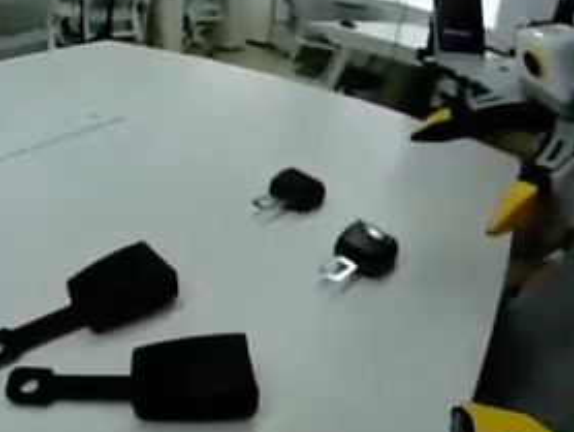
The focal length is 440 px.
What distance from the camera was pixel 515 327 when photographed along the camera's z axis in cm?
34.9

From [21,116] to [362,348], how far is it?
60.8cm

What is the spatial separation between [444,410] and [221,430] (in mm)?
152

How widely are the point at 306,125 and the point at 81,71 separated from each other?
0.531m

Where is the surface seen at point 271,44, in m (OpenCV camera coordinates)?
(-0.126, -1.956, 4.752)

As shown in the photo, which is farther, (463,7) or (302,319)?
(463,7)

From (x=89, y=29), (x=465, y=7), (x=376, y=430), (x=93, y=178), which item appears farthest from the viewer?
(x=89, y=29)

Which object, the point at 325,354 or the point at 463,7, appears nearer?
the point at 325,354

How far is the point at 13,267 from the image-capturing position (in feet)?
1.020

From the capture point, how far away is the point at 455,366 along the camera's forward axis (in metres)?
0.306

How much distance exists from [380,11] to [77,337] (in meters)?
4.414

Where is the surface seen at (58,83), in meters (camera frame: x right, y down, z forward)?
(-0.445, -0.265, 0.753)

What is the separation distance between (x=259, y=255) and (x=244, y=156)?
206 millimetres

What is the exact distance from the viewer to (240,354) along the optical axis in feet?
0.827

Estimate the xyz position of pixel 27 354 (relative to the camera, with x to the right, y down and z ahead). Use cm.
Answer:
(-17.0, 9.7, 24.7)

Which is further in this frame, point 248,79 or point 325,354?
point 248,79

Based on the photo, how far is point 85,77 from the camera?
2.640 ft

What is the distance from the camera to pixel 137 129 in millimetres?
591

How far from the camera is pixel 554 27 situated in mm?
292

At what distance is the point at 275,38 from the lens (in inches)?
185.56

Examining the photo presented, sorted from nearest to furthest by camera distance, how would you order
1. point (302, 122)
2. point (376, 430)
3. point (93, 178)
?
point (376, 430) → point (93, 178) → point (302, 122)

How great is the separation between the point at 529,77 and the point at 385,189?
249 mm

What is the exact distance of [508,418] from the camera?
94 mm
